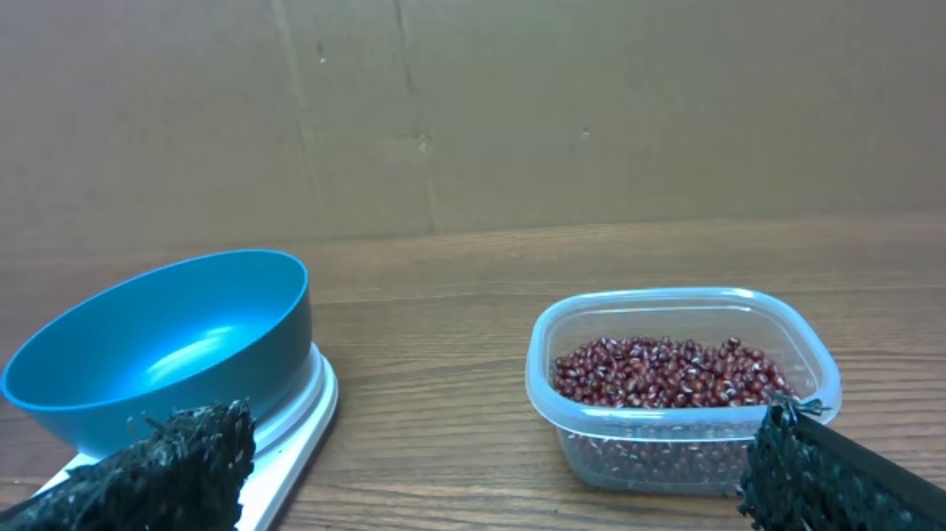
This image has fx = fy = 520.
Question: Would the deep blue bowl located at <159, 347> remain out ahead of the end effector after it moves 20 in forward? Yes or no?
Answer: No

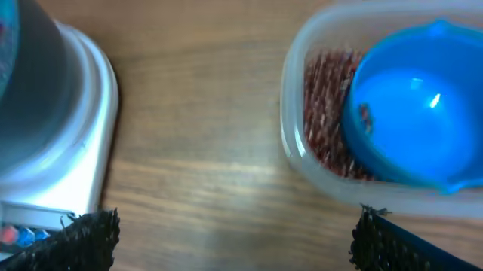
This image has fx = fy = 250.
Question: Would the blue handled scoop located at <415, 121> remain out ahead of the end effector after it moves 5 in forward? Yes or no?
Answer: No

